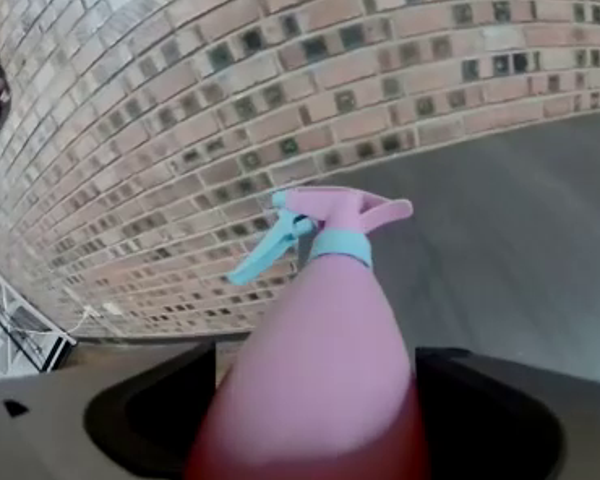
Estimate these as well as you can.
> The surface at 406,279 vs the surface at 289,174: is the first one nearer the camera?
yes
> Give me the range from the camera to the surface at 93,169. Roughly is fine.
60 centimetres
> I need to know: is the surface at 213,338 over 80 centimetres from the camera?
yes
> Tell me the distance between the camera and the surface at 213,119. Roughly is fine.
51 centimetres
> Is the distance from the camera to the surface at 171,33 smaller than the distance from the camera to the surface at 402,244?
no
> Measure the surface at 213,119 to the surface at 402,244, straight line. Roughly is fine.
49 centimetres
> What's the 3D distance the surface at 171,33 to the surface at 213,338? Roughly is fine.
122 centimetres
